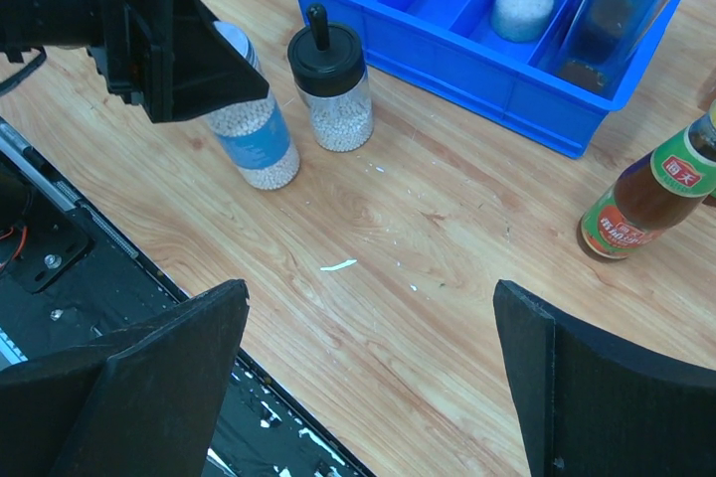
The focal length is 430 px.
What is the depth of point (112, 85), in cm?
23.4
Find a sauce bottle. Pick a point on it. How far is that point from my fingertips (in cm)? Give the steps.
Where the fingertips would meet: pixel (368, 292), depth ≈ 14.9 cm
Sauce bottle: pixel (663, 186), depth ≈ 27.2 cm
Ahead = object depth − fingertip depth = 27.2 − 14.9 = 12.3 cm
Right of the fingertips ≈ 18.4 cm
Down from the fingertips ≈ -5.1 cm
Distance = √(ahead² + right² + down²) = √(12.3² + 18.4² + (-5.1)²) = 22.7 cm
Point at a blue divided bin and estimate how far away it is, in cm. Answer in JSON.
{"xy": [432, 44], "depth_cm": 39.7}
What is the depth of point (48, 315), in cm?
38.7
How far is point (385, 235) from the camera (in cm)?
40.4
